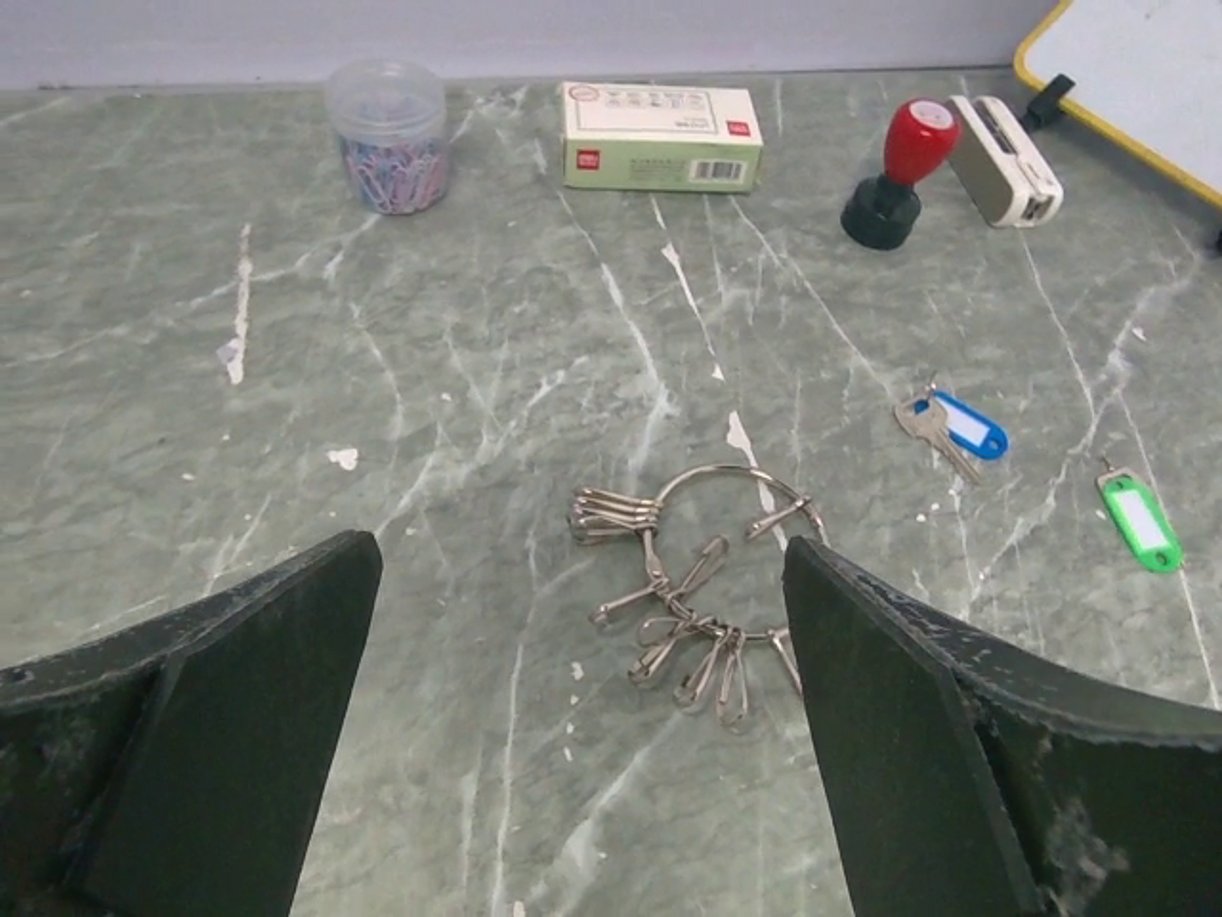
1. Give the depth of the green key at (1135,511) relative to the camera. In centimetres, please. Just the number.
35.4
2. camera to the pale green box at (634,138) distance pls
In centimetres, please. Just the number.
40.7
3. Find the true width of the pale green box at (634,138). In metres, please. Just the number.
0.059
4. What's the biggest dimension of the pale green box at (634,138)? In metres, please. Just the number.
0.109
